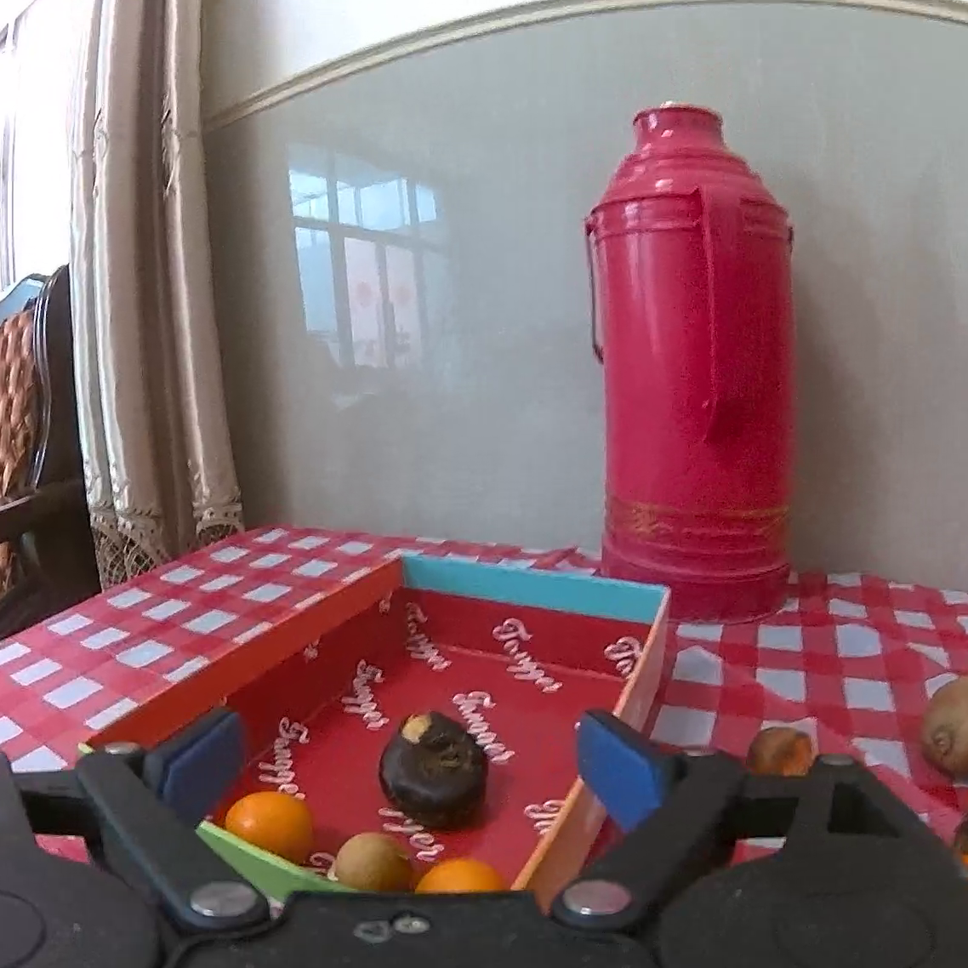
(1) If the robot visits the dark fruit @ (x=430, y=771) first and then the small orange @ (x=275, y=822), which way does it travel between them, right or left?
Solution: Left.
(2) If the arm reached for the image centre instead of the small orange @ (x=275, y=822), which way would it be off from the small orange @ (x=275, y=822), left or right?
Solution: Right.
